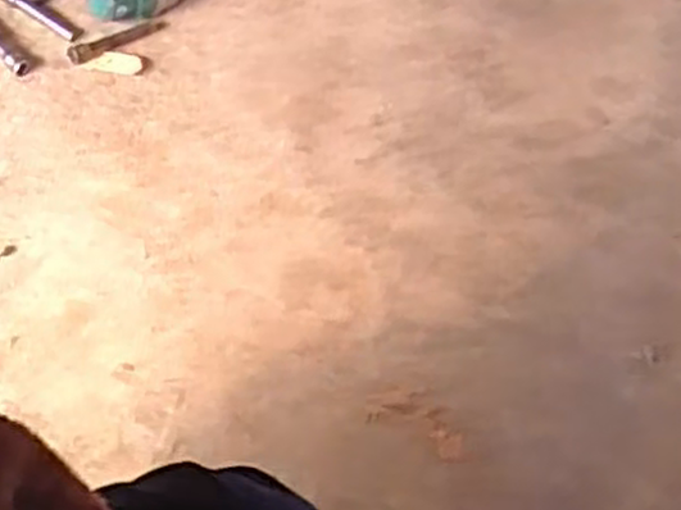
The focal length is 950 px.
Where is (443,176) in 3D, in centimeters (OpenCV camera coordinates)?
(11.3, -9.6, 119.5)

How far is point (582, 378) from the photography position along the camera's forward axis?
1089 mm

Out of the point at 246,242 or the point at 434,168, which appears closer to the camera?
the point at 246,242

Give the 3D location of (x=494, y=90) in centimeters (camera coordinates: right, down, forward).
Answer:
(19.0, -21.8, 132.7)

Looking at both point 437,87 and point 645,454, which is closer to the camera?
point 645,454

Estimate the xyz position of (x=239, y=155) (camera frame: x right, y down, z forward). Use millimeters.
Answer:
(-123, -119, 1140)

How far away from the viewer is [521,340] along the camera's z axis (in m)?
1.099

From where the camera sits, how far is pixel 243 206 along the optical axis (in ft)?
3.611

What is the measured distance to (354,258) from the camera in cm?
111.0

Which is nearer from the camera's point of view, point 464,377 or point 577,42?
point 464,377

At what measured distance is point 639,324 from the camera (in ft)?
3.761

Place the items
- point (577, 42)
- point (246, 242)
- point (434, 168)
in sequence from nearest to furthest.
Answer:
point (246, 242)
point (434, 168)
point (577, 42)

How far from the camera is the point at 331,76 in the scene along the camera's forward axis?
1280 mm

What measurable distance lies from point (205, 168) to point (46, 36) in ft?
0.972

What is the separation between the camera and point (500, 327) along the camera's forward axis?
1.101 metres

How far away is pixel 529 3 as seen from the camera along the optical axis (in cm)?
144.9

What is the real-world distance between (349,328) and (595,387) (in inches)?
10.06

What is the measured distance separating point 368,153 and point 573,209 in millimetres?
244

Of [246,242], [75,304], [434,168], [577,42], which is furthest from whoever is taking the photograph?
[577,42]

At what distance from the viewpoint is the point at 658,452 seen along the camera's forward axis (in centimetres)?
106.0

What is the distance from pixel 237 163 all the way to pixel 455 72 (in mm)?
360

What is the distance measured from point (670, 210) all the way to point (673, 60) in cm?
27.3

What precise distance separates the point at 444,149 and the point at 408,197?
0.090 meters
